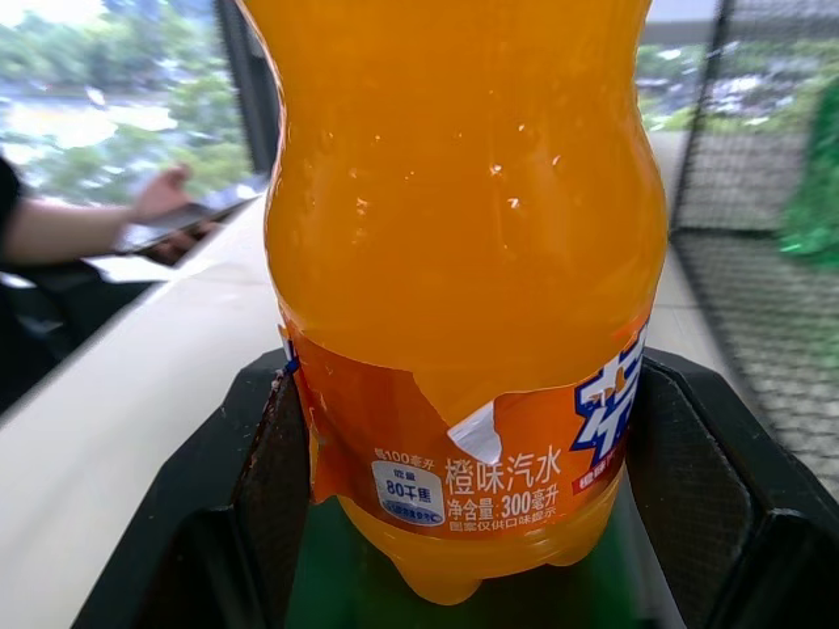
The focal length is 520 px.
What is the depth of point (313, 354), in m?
0.071
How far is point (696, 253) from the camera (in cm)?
34.9
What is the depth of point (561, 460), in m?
0.072
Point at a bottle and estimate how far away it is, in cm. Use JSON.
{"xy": [467, 222], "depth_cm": 6.0}
